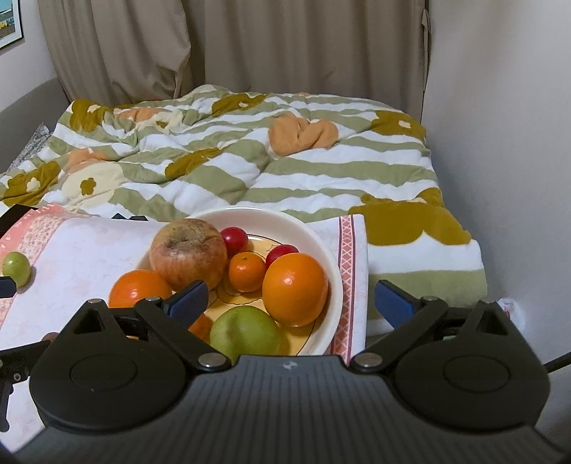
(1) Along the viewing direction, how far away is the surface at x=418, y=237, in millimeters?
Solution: It's 388 mm away.
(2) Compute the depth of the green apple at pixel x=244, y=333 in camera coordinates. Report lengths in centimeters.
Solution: About 16.9 cm.
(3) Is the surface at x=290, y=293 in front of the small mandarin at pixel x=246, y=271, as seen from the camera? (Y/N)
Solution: Y.
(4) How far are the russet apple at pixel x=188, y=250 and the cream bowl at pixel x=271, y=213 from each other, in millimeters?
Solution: Approximately 99 mm.
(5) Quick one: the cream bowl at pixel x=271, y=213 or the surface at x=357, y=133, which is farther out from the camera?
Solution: The surface at x=357, y=133 is further.
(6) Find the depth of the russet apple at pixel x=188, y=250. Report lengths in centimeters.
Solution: It's roughly 20.3 cm from the lens.
